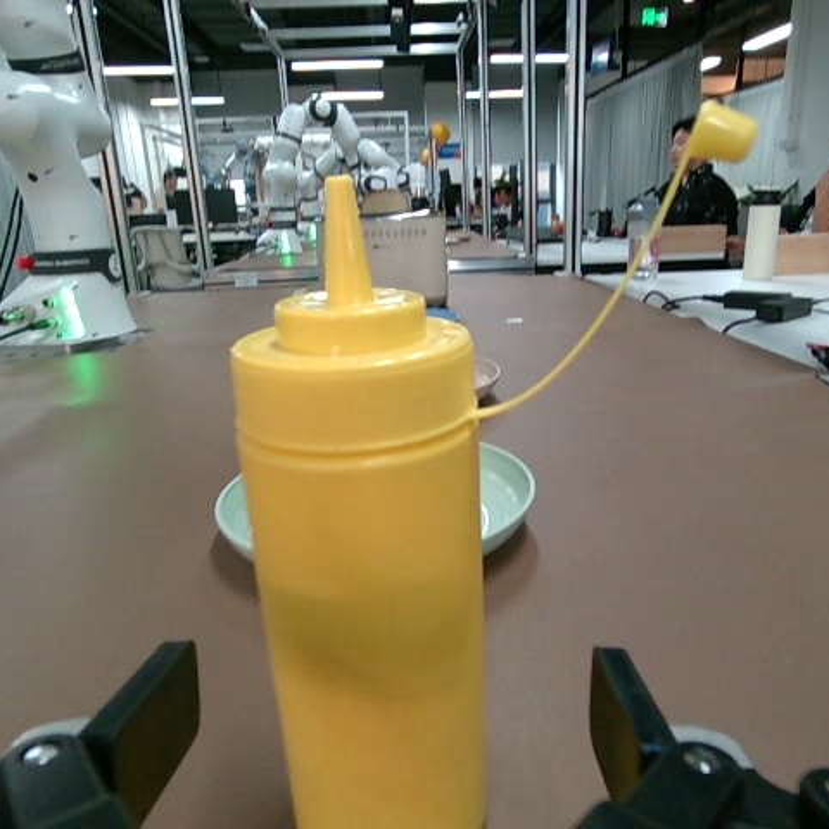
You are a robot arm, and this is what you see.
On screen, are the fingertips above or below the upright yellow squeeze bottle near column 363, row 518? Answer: below
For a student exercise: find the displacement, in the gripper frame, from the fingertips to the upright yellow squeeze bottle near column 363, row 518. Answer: left by 1 centimeter, up by 4 centimeters and back by 1 centimeter
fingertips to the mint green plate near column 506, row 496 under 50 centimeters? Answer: yes
